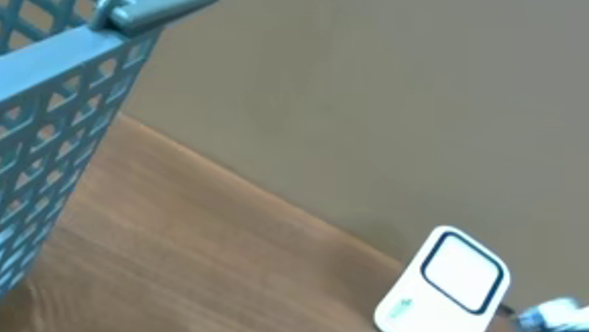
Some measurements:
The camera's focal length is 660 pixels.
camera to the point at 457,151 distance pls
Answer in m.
I'd say 0.733 metres.
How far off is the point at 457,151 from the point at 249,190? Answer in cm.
~22.3 centimetres
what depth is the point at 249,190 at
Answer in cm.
Close to 75.3 centimetres.
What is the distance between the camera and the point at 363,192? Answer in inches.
Approximately 30.2 inches.
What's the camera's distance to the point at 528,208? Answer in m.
That's 0.756 metres.
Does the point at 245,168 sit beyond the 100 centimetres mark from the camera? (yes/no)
no
